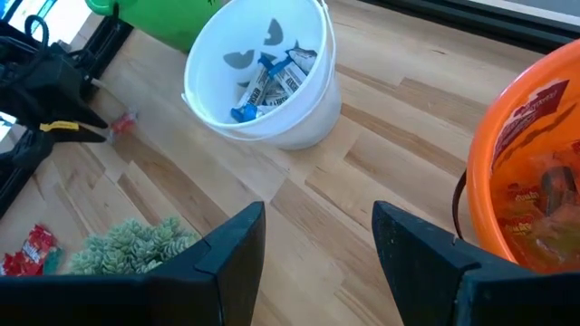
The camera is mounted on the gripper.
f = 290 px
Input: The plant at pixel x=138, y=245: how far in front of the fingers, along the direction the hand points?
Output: 0.123 metres
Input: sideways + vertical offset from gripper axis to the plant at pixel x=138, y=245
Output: 0.152 metres left, then 0.106 metres down
